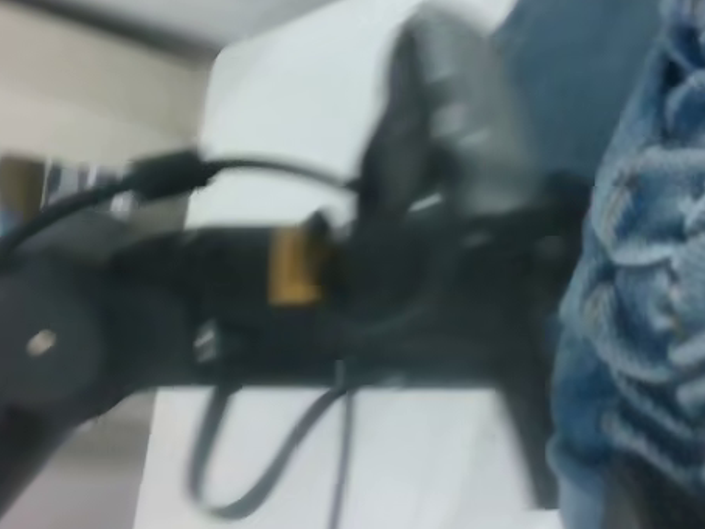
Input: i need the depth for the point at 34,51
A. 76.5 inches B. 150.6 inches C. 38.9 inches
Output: C
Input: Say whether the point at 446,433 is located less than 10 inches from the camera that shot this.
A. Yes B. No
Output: B
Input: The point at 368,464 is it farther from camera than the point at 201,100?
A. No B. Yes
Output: A
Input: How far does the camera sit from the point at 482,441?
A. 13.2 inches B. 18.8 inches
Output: B
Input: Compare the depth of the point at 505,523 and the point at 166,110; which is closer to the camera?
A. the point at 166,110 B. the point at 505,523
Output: B
